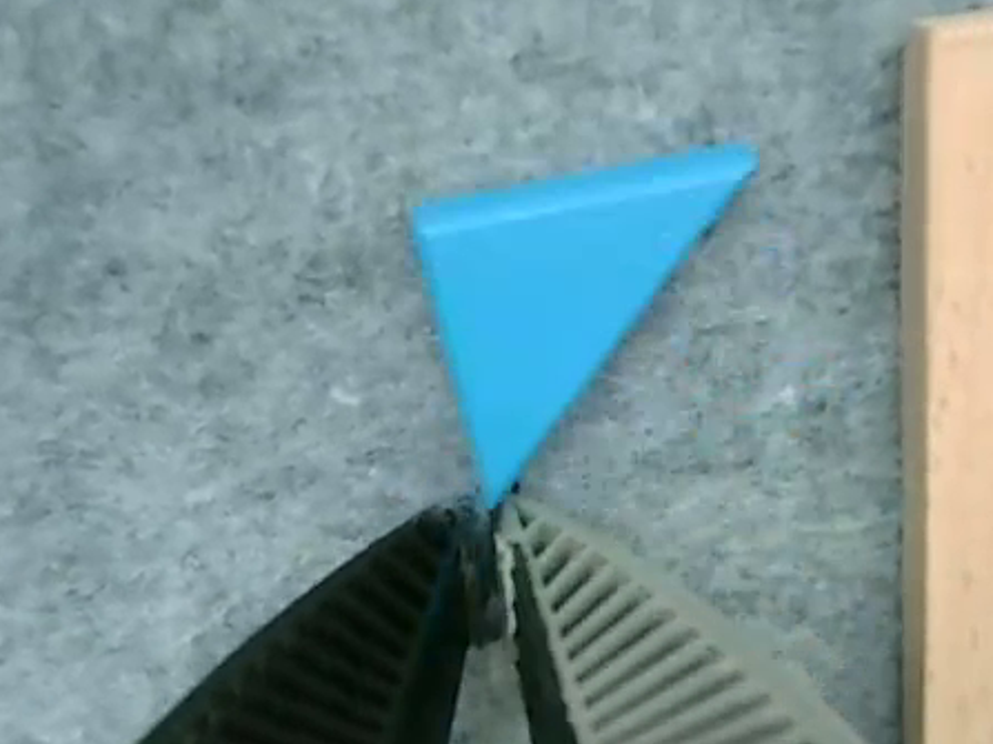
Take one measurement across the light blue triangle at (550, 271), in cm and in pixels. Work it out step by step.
Actual size: about 2.2 cm
Edges: (451, 195), (625, 330)
Size in pixels = sqrt((625 - 451)^2 + (330 - 195)^2) = 220 px
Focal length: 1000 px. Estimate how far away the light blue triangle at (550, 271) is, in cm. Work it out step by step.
Distance from the camera = focal length * actual size / size in pixels = 1000 * 2.2 / 220 = 10.0 cm
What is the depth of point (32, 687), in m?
0.133
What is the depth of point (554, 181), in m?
0.102
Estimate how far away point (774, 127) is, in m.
0.103
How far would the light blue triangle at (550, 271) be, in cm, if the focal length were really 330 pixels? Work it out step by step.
Distance from the camera = focal length * actual size / size in pixels = 330 * 2.2 / 220 = 3.3 cm
